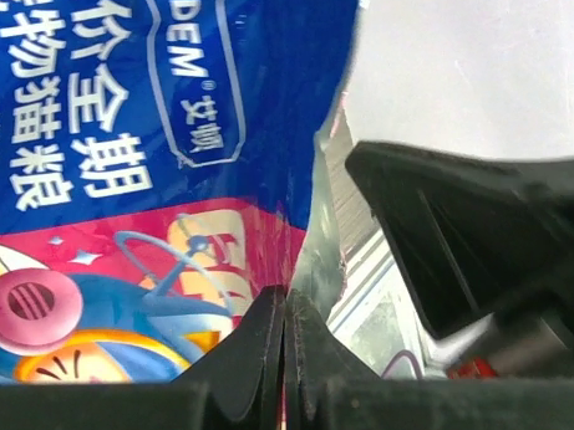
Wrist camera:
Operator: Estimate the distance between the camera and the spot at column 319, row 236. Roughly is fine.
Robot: 14 centimeters.
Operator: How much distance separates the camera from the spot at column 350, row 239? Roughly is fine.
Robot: 68 centimeters.
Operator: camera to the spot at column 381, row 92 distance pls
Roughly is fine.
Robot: 68 centimeters.
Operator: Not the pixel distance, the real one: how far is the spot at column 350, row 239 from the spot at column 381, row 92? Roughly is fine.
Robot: 19 centimeters.
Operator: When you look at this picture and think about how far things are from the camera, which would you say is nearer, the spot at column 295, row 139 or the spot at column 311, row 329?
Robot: The spot at column 311, row 329.
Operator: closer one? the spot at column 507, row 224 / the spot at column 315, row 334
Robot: The spot at column 315, row 334.
